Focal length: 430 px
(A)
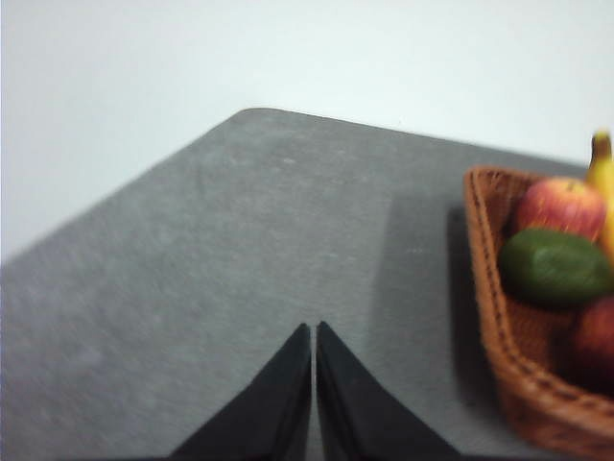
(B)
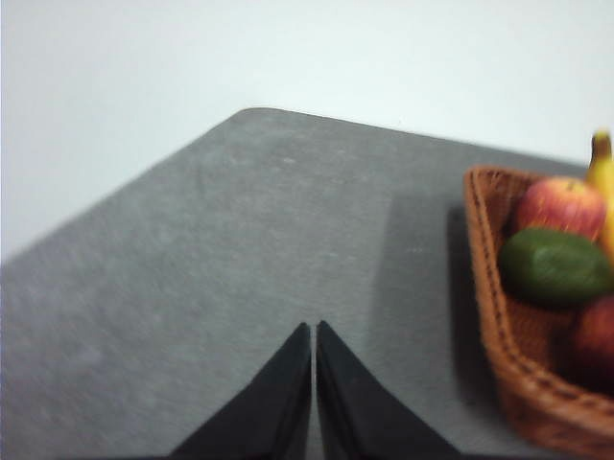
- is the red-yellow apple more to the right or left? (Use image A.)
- right
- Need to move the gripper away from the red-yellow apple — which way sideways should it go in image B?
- left
